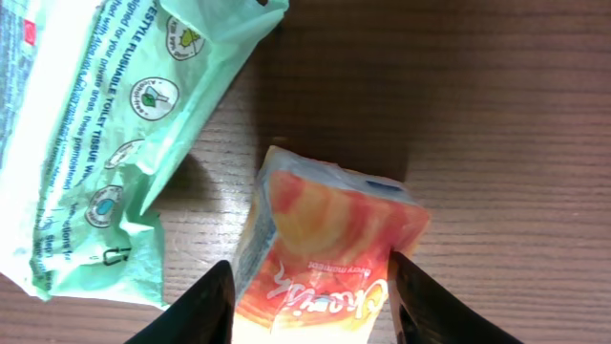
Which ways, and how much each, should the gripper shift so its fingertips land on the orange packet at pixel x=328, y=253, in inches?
That's 0.3 inches right, 0.5 inches up and 0.1 inches back.

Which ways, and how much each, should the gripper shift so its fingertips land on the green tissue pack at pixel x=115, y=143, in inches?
That's 1.9 inches left, 1.8 inches up and 0.1 inches forward.

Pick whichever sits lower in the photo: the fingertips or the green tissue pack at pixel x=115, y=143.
The fingertips are lower in the photo.

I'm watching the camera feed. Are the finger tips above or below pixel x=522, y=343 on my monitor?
In the 2D image, the finger tips are above pixel x=522, y=343.

